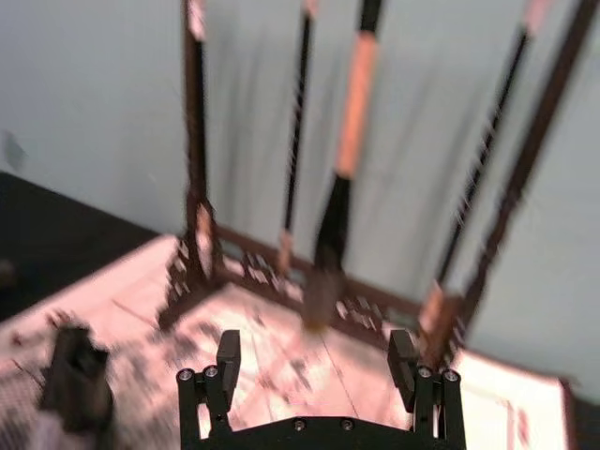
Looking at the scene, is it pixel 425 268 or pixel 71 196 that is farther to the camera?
pixel 71 196

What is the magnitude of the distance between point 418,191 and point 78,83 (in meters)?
0.486

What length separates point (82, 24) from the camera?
18.58 inches

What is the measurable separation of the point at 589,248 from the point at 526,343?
134mm

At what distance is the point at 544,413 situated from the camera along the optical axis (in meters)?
0.381

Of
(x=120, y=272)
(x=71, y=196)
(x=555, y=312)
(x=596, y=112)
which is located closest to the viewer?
(x=596, y=112)

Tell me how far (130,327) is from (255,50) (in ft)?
1.131

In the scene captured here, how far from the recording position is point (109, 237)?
1.794 feet

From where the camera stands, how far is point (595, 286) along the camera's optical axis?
35.7cm

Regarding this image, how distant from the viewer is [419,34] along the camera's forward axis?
338 mm

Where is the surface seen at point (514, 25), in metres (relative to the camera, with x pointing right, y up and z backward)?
(0.180, 0.167, -0.305)

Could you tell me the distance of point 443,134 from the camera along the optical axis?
364 mm

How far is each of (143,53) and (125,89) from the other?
2.42 inches

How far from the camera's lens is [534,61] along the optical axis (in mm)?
305

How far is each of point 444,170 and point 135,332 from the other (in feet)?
1.237

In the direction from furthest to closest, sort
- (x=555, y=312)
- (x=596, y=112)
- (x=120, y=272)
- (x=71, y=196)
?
(x=71, y=196)
(x=120, y=272)
(x=555, y=312)
(x=596, y=112)

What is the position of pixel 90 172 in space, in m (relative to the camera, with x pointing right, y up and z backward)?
(-0.336, 0.084, -0.593)

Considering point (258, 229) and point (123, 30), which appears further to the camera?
point (258, 229)

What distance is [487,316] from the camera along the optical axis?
1.397ft

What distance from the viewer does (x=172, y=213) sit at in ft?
1.790

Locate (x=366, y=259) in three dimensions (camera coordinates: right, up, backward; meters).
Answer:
(0.087, -0.044, -0.473)

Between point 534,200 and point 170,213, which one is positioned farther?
point 170,213

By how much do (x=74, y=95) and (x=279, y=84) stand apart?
0.323 meters
